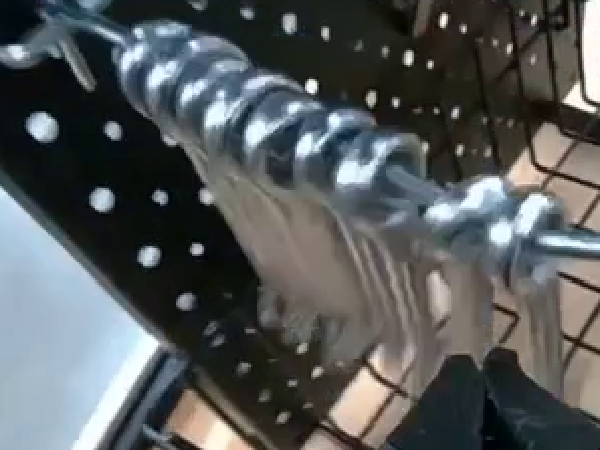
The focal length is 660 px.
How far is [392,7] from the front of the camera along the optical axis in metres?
0.233

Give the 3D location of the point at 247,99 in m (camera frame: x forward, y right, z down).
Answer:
(0.126, -0.009, -0.023)

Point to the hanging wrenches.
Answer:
(449, 311)

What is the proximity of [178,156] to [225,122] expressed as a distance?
0.221 feet

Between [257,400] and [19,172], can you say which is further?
[257,400]

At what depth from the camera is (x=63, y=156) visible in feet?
0.546

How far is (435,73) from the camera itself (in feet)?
0.890

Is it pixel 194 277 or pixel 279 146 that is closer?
pixel 279 146

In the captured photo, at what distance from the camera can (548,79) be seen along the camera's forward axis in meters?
0.369

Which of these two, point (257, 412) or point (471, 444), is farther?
point (257, 412)

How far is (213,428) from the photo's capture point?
361 mm

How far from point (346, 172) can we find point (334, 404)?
22.4cm

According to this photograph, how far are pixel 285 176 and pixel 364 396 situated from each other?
0.799 ft

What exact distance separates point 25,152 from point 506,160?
0.270 m

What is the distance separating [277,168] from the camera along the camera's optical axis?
125 mm

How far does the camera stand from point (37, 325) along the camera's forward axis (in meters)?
1.540

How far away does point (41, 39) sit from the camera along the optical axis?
146mm

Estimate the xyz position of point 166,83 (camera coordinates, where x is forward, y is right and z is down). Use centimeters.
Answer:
(13.2, -2.4, -2.6)
